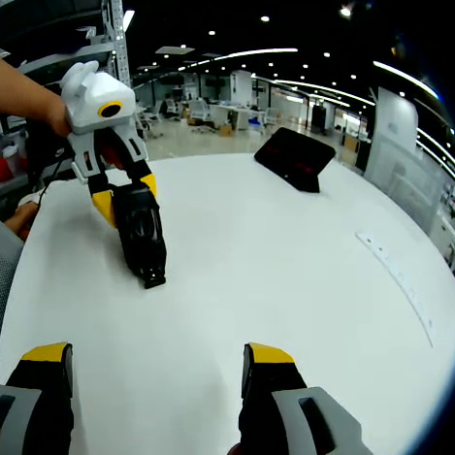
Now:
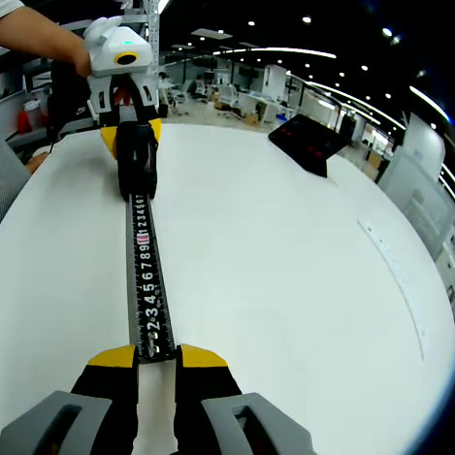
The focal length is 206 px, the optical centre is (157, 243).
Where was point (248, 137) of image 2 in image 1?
[234, 160]
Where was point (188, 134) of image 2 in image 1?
[176, 170]
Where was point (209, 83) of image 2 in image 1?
[178, 100]
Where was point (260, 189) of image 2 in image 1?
[262, 227]
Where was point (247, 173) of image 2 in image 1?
[245, 209]
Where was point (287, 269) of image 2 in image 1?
[302, 312]
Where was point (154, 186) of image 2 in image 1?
[164, 256]
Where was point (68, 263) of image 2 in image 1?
[94, 353]
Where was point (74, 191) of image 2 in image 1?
[76, 263]
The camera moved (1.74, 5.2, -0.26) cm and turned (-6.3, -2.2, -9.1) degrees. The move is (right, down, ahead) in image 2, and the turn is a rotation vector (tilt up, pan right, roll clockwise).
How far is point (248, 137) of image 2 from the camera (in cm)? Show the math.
Same point in image 1: (234, 160)
Lens distortion: too large to triangulate
Depth ≈ 47.2 cm
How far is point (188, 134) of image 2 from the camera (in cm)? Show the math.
Same point in image 1: (176, 170)
Lens distortion: too large to triangulate
Depth ≈ 43.4 cm
